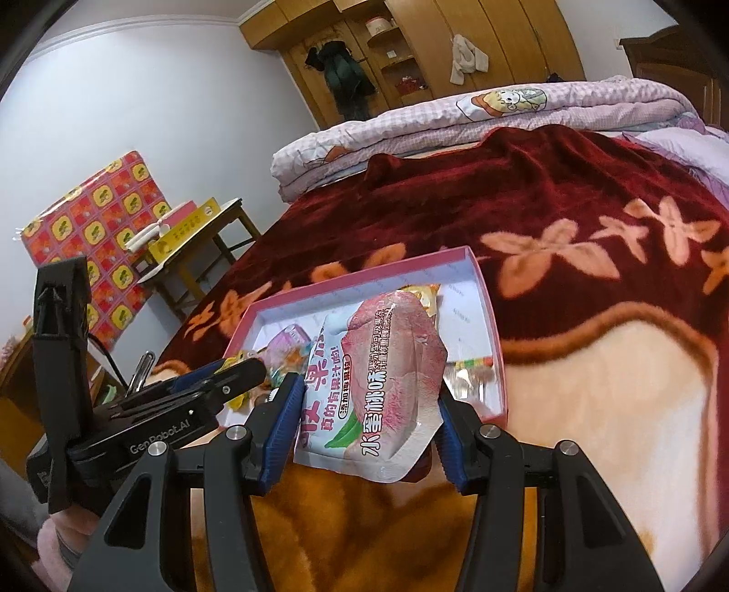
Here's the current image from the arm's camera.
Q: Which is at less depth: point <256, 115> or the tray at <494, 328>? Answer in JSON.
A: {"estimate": "tray at <494, 328>"}
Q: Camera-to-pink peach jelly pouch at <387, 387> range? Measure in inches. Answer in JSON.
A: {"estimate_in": 4}
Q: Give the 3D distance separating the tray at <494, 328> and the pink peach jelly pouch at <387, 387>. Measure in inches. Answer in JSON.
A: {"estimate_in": 5}
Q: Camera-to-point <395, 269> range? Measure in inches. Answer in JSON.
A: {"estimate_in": 11}
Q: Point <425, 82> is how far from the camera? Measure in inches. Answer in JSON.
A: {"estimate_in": 80}
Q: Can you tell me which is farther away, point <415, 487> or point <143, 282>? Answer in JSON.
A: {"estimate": "point <143, 282>"}
